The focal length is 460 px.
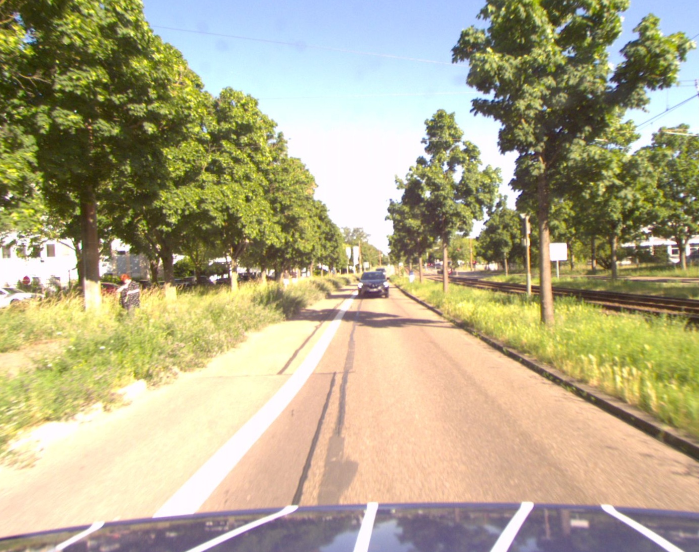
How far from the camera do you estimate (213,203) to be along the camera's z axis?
17533 millimetres

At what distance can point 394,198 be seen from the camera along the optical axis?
34971 millimetres

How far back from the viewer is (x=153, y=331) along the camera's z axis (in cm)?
752

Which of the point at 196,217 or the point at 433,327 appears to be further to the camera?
the point at 196,217

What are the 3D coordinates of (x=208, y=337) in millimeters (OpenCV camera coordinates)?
(-2552, 1136, 8508)

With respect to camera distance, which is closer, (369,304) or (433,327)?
(433,327)

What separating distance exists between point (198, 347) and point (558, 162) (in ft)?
28.1

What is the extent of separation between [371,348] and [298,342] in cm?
210

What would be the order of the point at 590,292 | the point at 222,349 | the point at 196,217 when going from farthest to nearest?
the point at 590,292, the point at 196,217, the point at 222,349

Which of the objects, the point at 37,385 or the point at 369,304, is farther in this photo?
the point at 369,304

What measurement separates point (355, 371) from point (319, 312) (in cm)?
1114

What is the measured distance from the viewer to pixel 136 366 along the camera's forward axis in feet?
22.8

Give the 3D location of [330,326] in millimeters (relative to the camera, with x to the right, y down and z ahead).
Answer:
(-543, 1547, 14068)

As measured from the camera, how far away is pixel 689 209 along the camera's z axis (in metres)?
38.5

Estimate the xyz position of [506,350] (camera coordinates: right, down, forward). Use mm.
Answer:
(2970, 1403, 8437)

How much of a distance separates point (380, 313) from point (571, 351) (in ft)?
34.6

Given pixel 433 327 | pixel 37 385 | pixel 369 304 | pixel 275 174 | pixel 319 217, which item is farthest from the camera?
pixel 319 217

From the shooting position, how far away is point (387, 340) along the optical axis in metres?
10.8

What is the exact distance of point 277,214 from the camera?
1269 inches

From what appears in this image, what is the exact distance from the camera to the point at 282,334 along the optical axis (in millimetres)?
12634

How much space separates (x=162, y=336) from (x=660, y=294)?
21985 mm

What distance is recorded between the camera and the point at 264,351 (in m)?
9.91

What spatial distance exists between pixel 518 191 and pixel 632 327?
154 inches
